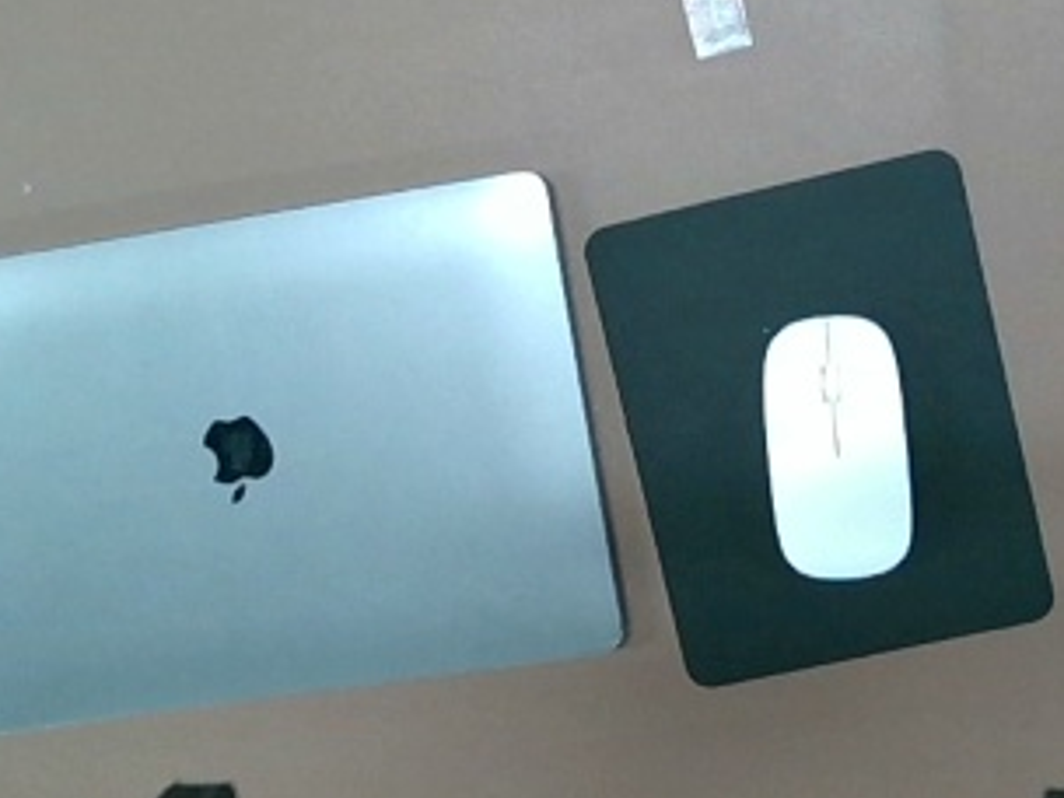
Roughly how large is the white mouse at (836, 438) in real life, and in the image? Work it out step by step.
True size ≈ 11.2 cm
Opposite edges: (826, 315), (848, 577)
Size in pixels = √((848 - 826)² + (577 - 315)²) = 263 px
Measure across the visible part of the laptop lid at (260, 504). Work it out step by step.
True size ≈ 20.7 cm
Opposite edges: (214, 227), (291, 689)
Size in pixels = √((291 - 214)² + (689 - 227)²) = 468 px
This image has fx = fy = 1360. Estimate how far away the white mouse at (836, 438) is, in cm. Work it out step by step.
Distance = focal length × true size / size in pixels = 1360 × 11.2 / 263 = 57.9 cm
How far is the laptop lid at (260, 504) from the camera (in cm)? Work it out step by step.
Distance = focal length × true size / size in pixels = 1360 × 20.7 / 468 = 60.2 cm
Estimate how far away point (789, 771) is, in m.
0.60
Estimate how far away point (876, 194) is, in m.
0.57
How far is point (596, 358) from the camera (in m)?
0.59
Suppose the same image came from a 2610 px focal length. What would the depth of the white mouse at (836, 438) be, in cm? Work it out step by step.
Distance = focal length × true size / size in pixels = 2610 × 11.2 / 263 = 111.1 cm
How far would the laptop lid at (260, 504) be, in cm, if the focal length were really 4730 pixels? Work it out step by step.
Distance = focal length × true size / size in pixels = 4730 × 20.7 / 468 = 209.2 cm
